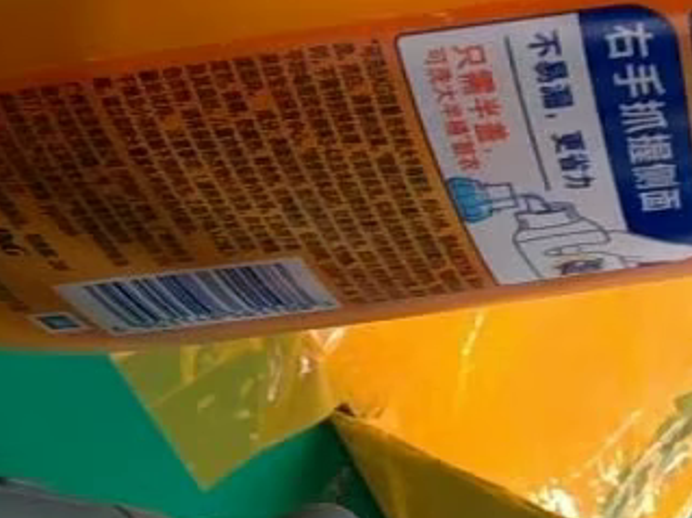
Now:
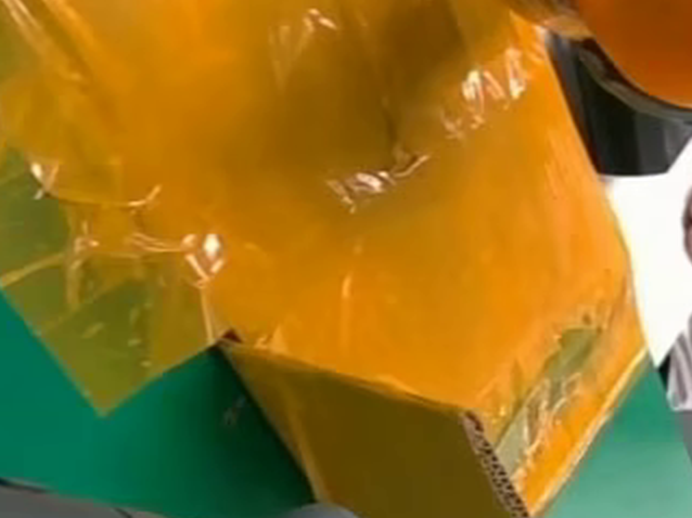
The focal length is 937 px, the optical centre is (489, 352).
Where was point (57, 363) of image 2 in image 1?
[166, 440]
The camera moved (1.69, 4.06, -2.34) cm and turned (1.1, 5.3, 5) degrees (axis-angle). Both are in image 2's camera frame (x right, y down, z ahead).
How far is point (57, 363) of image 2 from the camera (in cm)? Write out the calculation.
In image 1: (166, 440)
Lens distortion: small
Corrected for the turn = (166, 440) rotated by (-1.1, -5.3, -5) degrees = (75, 495)
Disparity in y = 495 − 363 = 132 px
Pixels from centre = 495 − 352 = 143 px
Depth = (focal length × move down − pixels from centre × move ahead) ÷ disparity = (937 × 4.06 − 143 × (-2.34)) ÷ 132 = (3804.22 − (-334.62)) ÷ 132 = 4138.84 ÷ 132 = 31.4 cm
